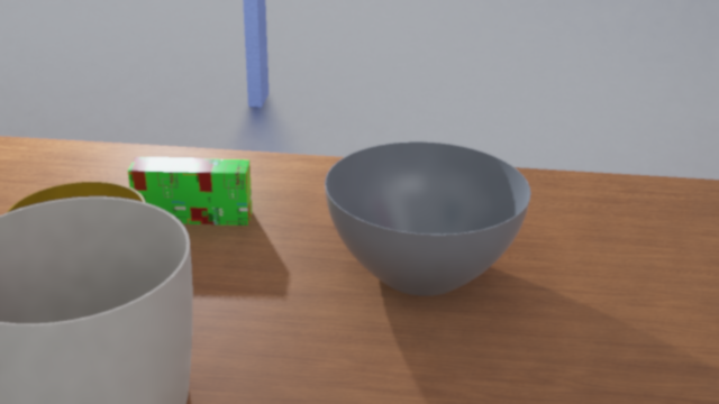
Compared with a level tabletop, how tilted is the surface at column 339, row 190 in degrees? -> roughly 74°
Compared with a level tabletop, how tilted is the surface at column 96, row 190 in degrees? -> roughly 88°
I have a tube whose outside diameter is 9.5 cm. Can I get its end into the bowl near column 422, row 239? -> yep
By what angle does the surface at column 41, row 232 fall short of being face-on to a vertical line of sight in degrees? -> roughly 88°
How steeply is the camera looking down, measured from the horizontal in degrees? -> roughly 28°
